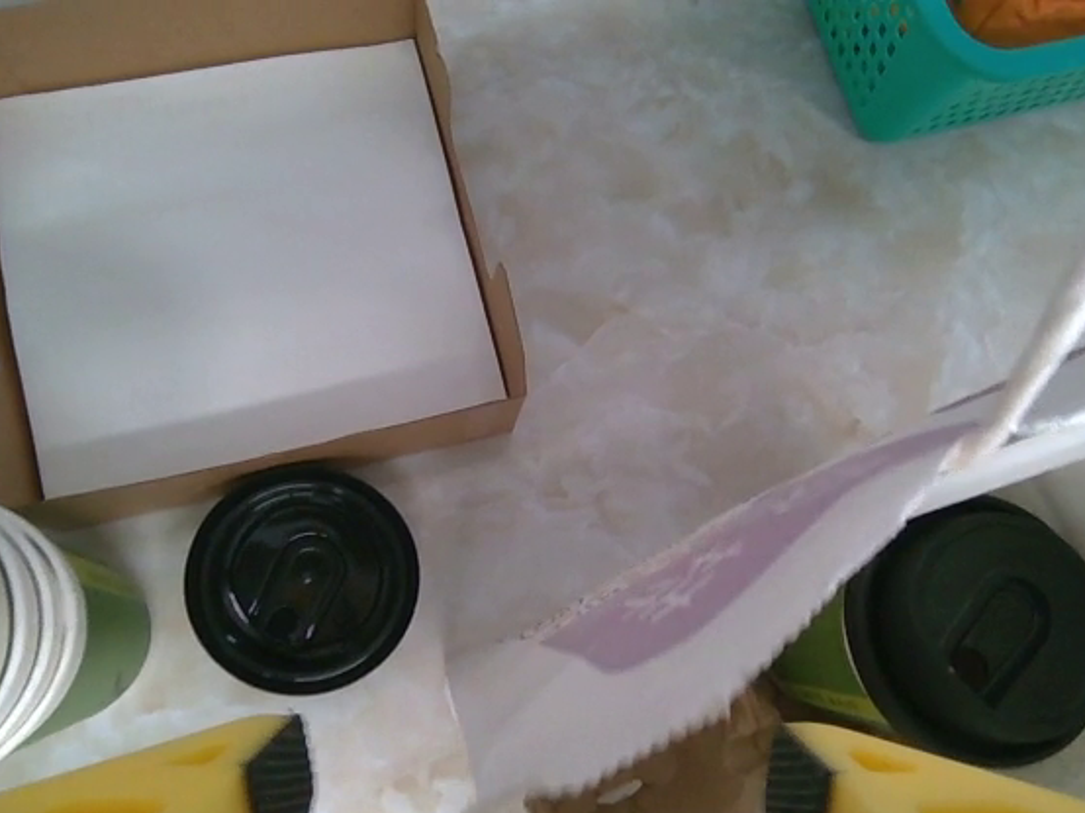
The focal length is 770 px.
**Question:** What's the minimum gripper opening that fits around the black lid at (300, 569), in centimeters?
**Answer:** 8.8 cm

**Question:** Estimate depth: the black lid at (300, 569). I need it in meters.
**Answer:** 0.316 m

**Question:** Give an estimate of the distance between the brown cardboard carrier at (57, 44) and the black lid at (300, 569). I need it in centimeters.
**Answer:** 25.5 cm

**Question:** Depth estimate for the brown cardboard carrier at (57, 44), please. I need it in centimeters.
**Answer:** 33.5 cm

